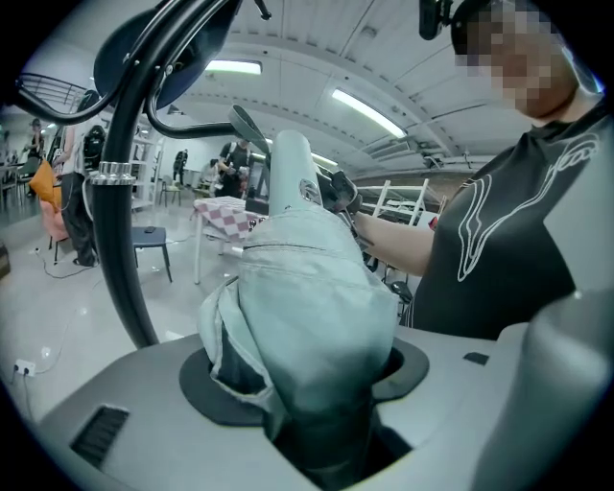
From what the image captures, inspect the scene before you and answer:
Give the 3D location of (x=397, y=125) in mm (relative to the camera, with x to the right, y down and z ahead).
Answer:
(1251, -1685, 1430)

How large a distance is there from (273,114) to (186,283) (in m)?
3.484

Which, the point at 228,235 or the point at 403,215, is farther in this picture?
the point at 403,215

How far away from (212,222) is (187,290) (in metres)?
0.661

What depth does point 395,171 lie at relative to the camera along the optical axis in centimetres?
298.7

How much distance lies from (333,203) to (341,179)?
42 mm

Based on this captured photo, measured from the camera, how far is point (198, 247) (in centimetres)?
103.4

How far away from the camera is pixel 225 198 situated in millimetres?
1377

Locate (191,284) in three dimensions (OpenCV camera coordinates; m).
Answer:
(-1.051, 0.334, 1.105)

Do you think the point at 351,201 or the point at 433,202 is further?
the point at 433,202

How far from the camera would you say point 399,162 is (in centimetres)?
252.3

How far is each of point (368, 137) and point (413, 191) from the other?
5.287 ft

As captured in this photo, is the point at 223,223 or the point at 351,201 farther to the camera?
the point at 223,223

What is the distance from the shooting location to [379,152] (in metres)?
2.662

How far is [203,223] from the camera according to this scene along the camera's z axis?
3.254 feet

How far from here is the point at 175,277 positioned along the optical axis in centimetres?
107.5

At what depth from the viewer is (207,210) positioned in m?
0.918
